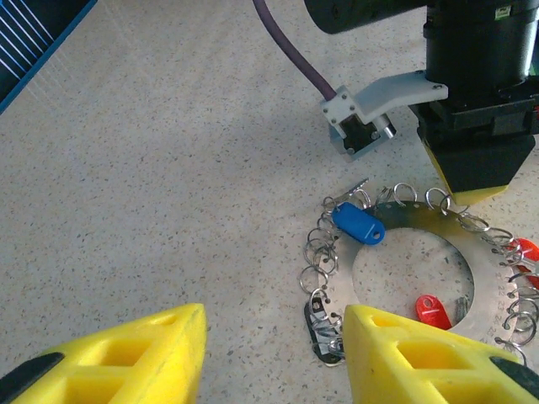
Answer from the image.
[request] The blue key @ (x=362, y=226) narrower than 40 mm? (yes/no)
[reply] yes
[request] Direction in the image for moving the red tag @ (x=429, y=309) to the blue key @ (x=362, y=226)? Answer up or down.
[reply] up
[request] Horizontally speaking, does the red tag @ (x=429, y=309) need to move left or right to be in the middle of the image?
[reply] left
